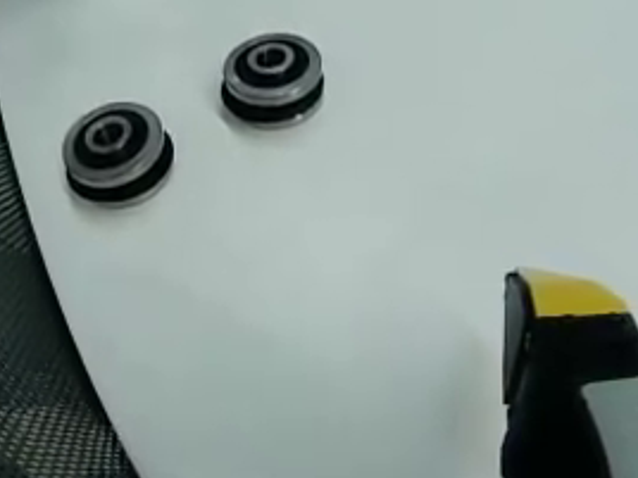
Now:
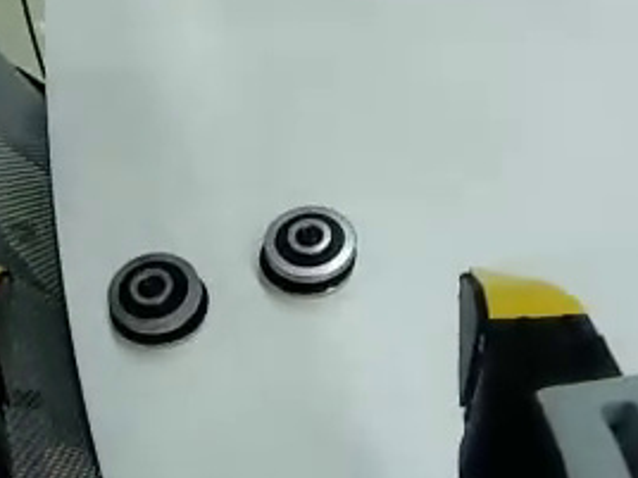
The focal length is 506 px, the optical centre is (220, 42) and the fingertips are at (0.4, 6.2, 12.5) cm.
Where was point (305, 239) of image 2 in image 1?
[266, 61]
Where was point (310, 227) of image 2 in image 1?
[271, 50]
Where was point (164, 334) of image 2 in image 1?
[127, 185]
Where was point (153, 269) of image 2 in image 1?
[109, 118]
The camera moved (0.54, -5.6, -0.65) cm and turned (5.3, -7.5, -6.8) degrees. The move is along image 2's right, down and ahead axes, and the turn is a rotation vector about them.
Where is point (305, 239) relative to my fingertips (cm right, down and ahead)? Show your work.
Match in image 1: (266, 61)
Lens distortion: too large to triangulate
Depth ~ 21.1 cm
Right of the camera ~ 3.8 cm
Down from the camera ~ 8.7 cm
Offset = (right, down, depth) - fingertips = (3.8, 8.7, 21.1) - (0.4, 6.2, 12.5) = (3.4, 2.5, 8.6) cm
If I closed now, would that point be between the fingertips? no
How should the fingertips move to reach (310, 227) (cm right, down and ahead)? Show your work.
Match in image 1: (271, 50)
Lens distortion: too large to triangulate
Depth ~ 21.6 cm
Right of the camera ~ 4.1 cm
Down from the camera ~ 8.4 cm
Offset = (right, down, depth) - fingertips = (4.1, 8.4, 21.6) - (0.4, 6.2, 12.5) = (3.7, 2.2, 9.1) cm
If I closed now, would that point be between the fingertips? no
